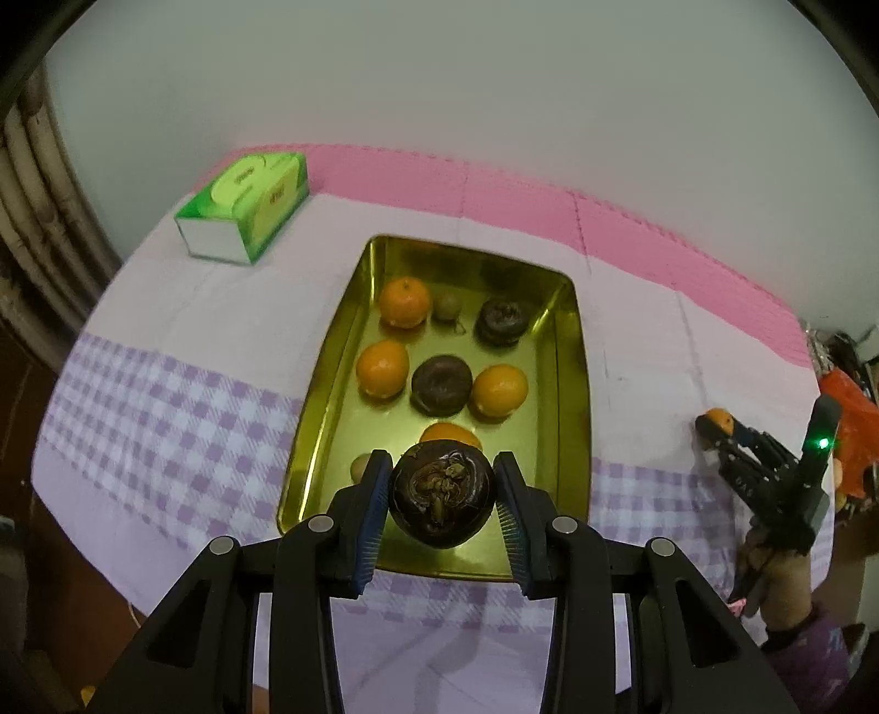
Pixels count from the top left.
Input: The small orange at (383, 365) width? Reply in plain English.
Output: 3.7 cm or so.
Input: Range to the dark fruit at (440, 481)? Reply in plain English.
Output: I'd estimate 10.5 cm.
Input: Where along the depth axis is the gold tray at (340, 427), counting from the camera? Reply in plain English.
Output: Looks like 23.5 cm.
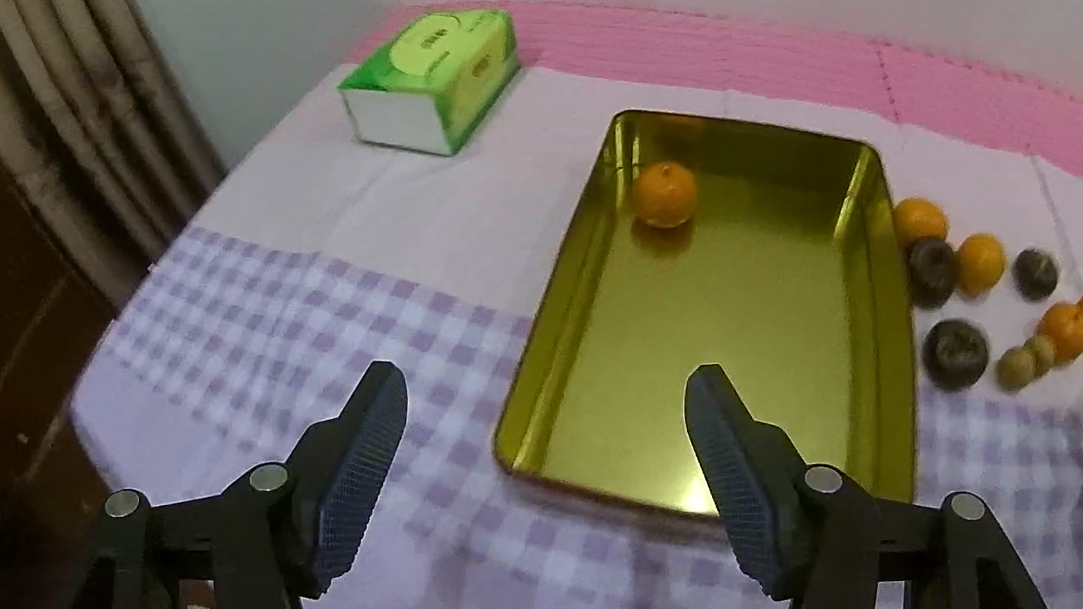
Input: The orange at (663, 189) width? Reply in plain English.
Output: 4.1 cm or so.
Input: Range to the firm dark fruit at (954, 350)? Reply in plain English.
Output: I'd estimate 22.2 cm.
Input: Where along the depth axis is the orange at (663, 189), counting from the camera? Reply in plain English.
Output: Looks like 32.3 cm.
